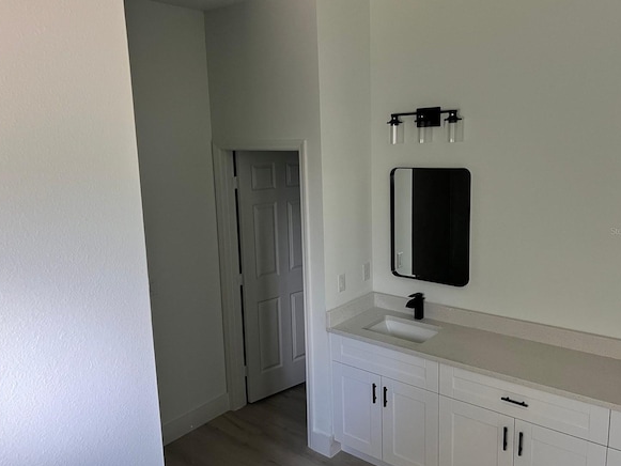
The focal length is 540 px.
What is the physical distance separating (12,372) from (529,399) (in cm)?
223

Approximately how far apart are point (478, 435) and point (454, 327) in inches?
26.5

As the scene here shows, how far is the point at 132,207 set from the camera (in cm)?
147

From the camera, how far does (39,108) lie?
1.26 meters

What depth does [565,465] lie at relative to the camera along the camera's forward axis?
2500 mm

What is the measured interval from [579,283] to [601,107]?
2.94ft

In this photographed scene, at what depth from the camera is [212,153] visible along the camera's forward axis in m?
3.70

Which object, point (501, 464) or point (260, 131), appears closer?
point (501, 464)

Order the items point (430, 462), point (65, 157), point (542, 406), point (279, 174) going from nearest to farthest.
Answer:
1. point (65, 157)
2. point (542, 406)
3. point (430, 462)
4. point (279, 174)

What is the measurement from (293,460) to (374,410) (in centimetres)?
67

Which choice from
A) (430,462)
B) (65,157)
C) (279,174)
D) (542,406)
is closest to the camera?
(65,157)

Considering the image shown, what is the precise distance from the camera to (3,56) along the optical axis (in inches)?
47.1

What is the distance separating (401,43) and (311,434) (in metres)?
2.54

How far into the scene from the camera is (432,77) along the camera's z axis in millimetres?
3149

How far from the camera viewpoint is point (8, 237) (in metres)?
1.22

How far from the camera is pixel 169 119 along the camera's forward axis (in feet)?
11.3

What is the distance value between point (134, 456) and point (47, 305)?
0.54 m

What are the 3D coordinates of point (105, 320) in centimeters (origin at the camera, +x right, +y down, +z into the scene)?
(-55, 23, 143)

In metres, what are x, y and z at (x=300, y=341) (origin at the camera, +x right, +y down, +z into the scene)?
(-0.08, 0.90, 4.46)

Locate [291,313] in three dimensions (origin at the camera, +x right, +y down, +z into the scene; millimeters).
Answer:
(-156, 654, 4350)

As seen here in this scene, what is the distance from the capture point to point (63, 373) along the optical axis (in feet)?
4.44

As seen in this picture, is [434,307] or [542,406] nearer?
[542,406]

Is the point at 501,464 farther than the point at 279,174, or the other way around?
the point at 279,174
